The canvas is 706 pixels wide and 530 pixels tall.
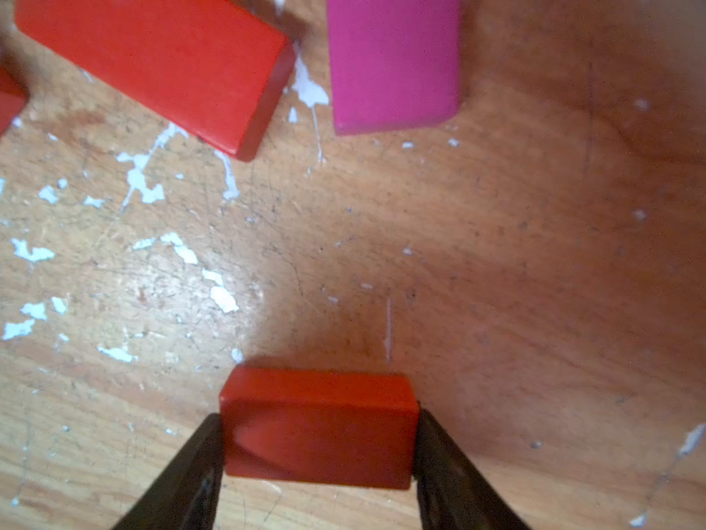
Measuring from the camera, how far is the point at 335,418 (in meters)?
0.087

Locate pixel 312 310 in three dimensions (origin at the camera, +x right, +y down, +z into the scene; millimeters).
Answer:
(-14, 14, 95)

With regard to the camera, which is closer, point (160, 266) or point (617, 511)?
point (160, 266)

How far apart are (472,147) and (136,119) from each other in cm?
9.8

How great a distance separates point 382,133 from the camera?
0.276 ft

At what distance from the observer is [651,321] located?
0.101m

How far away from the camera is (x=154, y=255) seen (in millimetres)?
89

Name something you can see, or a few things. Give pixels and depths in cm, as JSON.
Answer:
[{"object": "small red block", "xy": [318, 426], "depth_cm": 8.7}, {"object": "magenta block", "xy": [395, 64], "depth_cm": 6.7}]

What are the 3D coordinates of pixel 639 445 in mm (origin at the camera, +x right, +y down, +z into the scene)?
(93, 55, 111)

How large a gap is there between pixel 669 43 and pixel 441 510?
0.410 ft

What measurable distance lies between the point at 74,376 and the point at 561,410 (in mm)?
169

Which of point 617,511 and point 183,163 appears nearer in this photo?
point 183,163

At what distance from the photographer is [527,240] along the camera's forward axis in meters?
0.093

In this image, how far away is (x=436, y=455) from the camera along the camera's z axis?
0.081m

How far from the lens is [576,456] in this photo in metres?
0.111

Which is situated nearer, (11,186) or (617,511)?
(11,186)

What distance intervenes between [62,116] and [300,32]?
7.5 cm

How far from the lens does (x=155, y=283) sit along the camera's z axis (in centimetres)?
9.1
